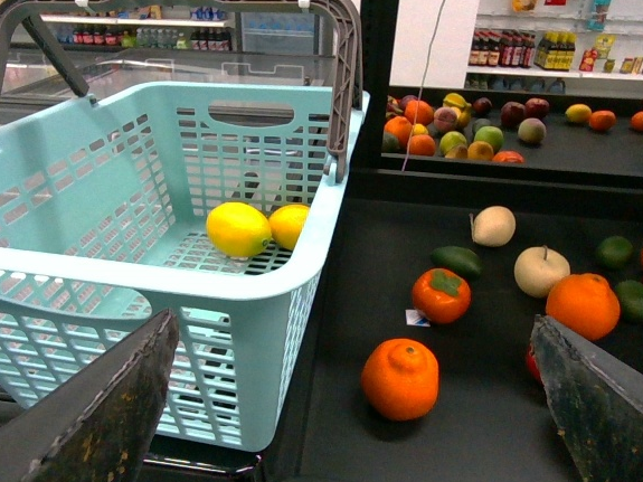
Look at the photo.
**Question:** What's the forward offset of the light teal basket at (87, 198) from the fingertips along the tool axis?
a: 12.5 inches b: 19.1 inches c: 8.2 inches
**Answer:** a

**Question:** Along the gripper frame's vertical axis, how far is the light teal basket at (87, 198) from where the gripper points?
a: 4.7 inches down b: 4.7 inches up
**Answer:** a

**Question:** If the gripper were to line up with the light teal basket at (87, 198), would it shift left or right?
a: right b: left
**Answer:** b

